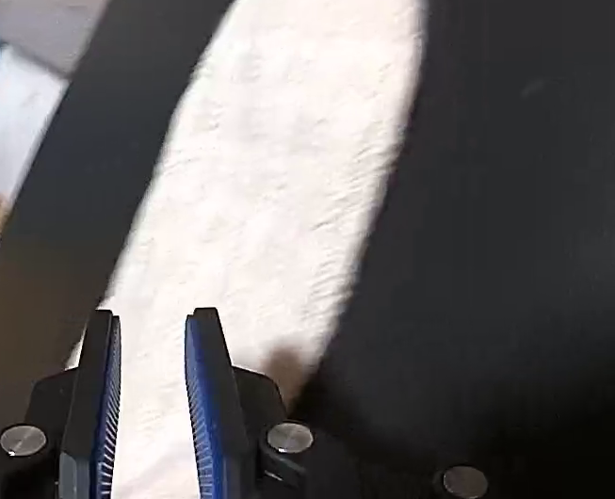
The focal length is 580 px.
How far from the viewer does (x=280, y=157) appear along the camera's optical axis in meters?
0.18

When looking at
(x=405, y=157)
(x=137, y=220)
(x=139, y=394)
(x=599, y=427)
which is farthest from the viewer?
(x=137, y=220)

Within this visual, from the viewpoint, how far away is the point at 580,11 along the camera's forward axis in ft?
0.39

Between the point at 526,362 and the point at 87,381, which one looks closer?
the point at 87,381

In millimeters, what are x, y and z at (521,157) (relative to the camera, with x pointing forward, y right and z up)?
(127, 50, 19)

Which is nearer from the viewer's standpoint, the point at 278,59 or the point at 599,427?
the point at 599,427

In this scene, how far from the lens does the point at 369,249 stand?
0.15 m

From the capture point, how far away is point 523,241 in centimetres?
12.2

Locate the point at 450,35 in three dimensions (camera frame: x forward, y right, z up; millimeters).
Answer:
(149, 42, 56)

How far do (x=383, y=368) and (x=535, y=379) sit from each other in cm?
4.0

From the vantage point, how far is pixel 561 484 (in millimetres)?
100

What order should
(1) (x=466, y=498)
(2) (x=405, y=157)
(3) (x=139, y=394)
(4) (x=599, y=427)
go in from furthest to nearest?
(3) (x=139, y=394), (2) (x=405, y=157), (4) (x=599, y=427), (1) (x=466, y=498)

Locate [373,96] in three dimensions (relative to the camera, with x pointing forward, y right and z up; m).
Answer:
(0.164, 0.020, 0.043)

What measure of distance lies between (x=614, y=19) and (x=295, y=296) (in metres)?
0.11

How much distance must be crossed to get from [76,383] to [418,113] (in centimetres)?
10.9

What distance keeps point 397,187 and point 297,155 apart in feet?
0.13

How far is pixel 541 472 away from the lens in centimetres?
10.4

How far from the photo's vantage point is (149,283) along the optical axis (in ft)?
0.69

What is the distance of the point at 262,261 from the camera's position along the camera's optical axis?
178 millimetres

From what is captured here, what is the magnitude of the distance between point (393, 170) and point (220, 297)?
0.226ft

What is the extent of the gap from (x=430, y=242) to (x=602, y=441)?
64 mm

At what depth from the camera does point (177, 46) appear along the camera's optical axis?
26.2 centimetres
